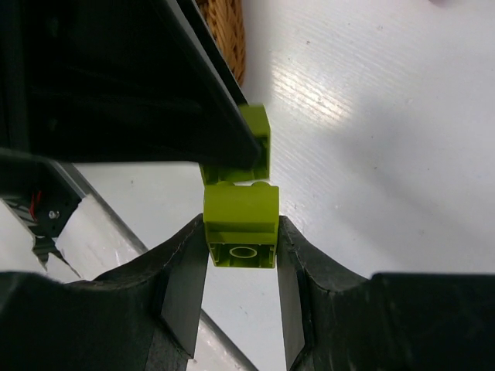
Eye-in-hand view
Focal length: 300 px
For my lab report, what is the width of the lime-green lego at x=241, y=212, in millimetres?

30

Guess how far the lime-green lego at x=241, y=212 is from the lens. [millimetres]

124

